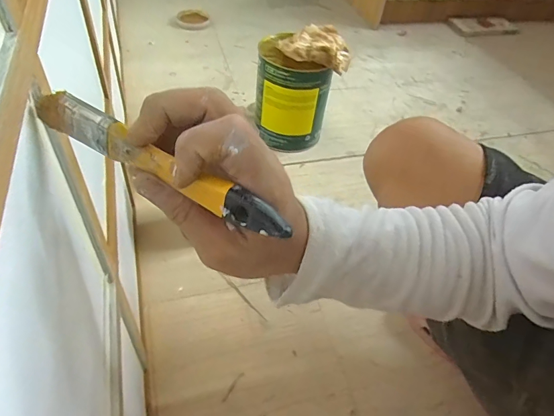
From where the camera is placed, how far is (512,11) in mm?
1438

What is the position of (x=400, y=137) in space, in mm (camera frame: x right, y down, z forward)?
(139, -80, 443)

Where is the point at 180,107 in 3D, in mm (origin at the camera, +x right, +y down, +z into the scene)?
(-48, -50, 195)

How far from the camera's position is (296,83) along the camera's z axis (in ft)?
2.595

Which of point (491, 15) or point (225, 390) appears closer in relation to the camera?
point (225, 390)

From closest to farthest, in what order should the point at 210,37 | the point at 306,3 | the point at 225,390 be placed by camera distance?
the point at 225,390, the point at 210,37, the point at 306,3

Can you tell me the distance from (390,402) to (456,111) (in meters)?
0.875

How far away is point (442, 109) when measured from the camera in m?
1.130

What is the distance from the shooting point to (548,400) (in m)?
0.359

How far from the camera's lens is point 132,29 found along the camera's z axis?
1226 millimetres

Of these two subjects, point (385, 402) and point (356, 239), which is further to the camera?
point (385, 402)

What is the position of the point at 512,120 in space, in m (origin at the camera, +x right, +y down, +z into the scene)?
(0.650, -0.241, 1.079)

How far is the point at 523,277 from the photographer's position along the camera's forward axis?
27.8cm

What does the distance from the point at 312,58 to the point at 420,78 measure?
0.596 m

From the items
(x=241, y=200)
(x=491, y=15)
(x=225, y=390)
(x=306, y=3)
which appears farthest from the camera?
(x=306, y=3)

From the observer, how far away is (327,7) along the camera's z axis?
1.592 m

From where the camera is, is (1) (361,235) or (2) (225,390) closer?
(1) (361,235)

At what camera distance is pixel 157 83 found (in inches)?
42.57

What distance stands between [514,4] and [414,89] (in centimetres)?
64.5

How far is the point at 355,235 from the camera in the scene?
271mm

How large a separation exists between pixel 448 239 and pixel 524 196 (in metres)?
0.067

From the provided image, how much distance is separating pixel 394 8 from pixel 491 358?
132.6 cm

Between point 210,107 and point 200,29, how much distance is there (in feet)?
4.055
